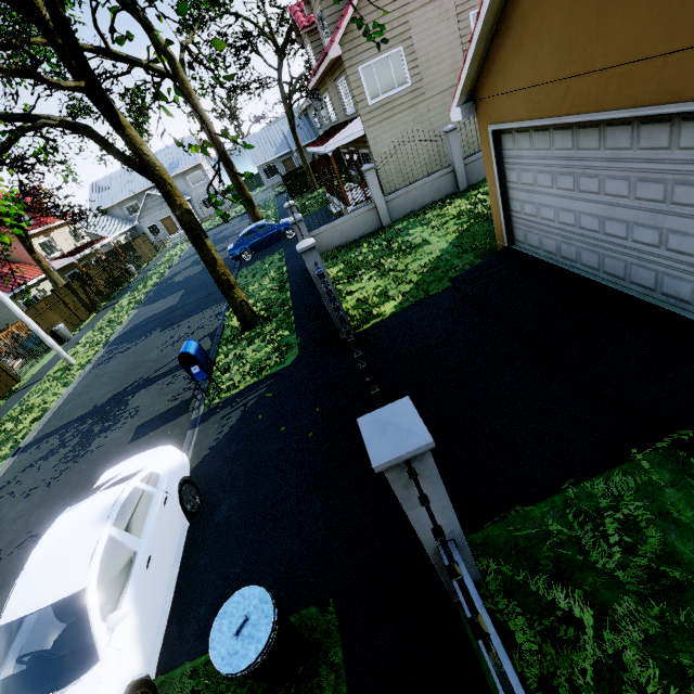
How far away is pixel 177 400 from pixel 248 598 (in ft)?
24.2

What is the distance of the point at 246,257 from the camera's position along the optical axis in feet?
63.8

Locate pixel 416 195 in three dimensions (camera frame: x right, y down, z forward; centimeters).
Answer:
(282, -610, 1400)

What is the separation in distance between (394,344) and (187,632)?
5.73 metres

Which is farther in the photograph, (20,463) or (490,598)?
(20,463)

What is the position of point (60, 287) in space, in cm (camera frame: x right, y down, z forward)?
(-1868, -385, 2259)

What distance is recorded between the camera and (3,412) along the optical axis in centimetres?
1443

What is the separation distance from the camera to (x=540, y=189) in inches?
251

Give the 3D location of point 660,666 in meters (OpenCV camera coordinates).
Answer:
(2.45, 2.49, 2.71)

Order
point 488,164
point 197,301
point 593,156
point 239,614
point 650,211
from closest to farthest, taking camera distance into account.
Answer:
1. point 239,614
2. point 650,211
3. point 593,156
4. point 488,164
5. point 197,301

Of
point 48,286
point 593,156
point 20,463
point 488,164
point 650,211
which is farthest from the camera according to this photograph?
point 48,286

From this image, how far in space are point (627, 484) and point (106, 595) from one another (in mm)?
6812

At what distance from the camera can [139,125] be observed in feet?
78.3

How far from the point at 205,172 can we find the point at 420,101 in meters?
37.6

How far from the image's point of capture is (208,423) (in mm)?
8156

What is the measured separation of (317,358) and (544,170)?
583cm

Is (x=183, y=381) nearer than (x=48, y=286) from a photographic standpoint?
Yes

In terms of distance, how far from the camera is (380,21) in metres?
13.8

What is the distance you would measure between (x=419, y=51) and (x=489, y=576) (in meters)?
18.4

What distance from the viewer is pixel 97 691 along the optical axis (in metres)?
3.49

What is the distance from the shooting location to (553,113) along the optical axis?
17.1 feet

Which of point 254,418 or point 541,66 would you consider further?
point 254,418

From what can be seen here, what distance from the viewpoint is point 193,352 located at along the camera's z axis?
846 cm
